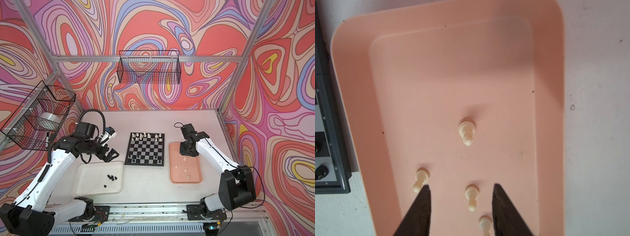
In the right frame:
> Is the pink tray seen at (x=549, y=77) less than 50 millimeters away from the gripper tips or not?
No.
